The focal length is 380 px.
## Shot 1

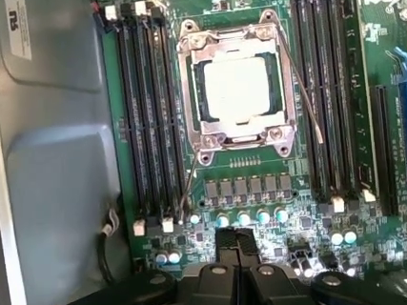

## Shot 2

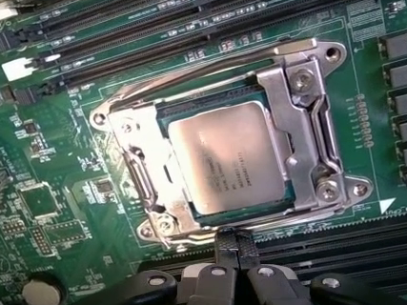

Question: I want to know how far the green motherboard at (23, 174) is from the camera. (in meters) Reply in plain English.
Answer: The distance from the camera to the green motherboard at (23, 174) comes out to 0.172 meters.

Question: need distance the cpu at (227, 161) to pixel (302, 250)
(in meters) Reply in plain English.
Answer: Measured point to point, the cpu at (227, 161) and pixel (302, 250) are 0.055 meters apart.

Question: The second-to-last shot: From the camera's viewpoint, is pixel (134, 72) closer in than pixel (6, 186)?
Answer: no

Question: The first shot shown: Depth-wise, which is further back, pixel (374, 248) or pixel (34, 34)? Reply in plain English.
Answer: Between pixel (374, 248) and pixel (34, 34), the more distant from the lens is pixel (374, 248).

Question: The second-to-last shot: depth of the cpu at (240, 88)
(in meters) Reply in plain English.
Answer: Seen from the camera, the cpu at (240, 88) lies at a depth of 0.255 meters.

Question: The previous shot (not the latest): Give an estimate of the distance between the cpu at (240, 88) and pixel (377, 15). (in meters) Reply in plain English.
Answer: The estimated distance from pixel (377, 15) to the cpu at (240, 88) is 0.107 meters.

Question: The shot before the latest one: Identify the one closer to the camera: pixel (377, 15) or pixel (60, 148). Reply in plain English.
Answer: Depth-wise, of pixel (377, 15) and pixel (60, 148), the nearer is pixel (60, 148).

